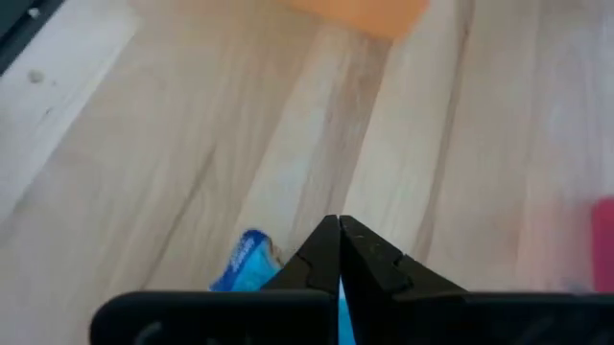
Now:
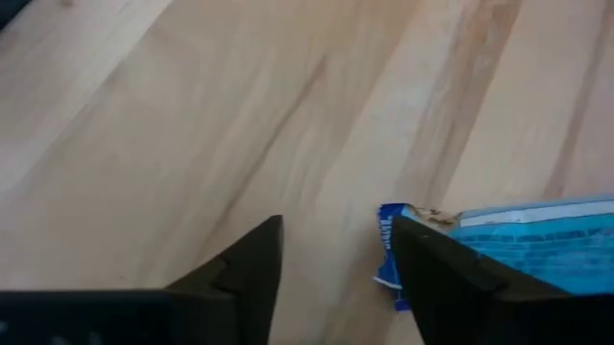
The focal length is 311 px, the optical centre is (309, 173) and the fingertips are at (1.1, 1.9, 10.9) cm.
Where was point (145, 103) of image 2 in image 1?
[53, 219]
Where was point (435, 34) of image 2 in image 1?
[310, 111]
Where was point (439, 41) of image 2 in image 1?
[315, 117]
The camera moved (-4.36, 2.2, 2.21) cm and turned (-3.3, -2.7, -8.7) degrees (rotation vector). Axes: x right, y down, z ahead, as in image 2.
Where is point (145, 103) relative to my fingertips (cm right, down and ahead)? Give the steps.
Match in image 1: (53, 219)
Lens distortion: small
Corrected for the turn = (53, 219) rotated by (3.3, 2.7, 8.7) degrees = (75, 163)
Disparity in x = 75 − 145 = -70 px
Pixels from centre = 75 − 309 = -234 px
Depth = (focal length × move right − pixels from centre × move ahead) / disparity = (311 × (-4.36) − (-234) × 2.21) / (-70) = (-1355.96 − (-517.14)) / (-70) = -838.82 / (-70) = 12.0 cm
Right of the camera = (x − centre x) × depth / focal length = (145 − 309) × 12.0 / 311 = -6.3 cm
Down from the camera = (y − centre y) × depth / focal length = (103 − 173) × 12.0 / 311 = -2.7 cm
From the fingertips = (right, down, depth) − fingertips = (-6.3, -2.7, 12.0) − (1.1, 1.9, 10.9) = (-7.4, -4.6, 1.1) cm
Would the fingertips close on that exact spot? no
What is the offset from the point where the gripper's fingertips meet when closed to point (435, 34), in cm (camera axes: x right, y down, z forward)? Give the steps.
Match in image 1: (310, 111)
Lens distortion: small
Corrected for the turn = (310, 111) rotated by (3.3, 2.7, 8.7) degrees = (336, 94)
Disparity in x = 336 − 435 = -99 px
Pixels from centre = 336 − 309 = 27 px
Depth = (focal length × move right − pixels from centre × move ahead) / disparity = (311 × (-4.36) − 27 × 2.21) / (-99) = (-1355.96 − 59.67) / (-99) = -1415.63 / (-99) = 14.3 cm
Right of the camera = (x − centre x) × depth / focal length = (435 − 309) × 14.3 / 311 = 5.8 cm
Down from the camera = (y − centre y) × depth / focal length = (34 − 173) × 14.3 / 311 = -6.4 cm
From the fingertips = (right, down, depth) − fingertips = (5.8, -6.4, 14.3) − (1.1, 1.9, 10.9) = (4.7, -8.3, 3.4) cm
Would the fingertips close on that exact spot? no
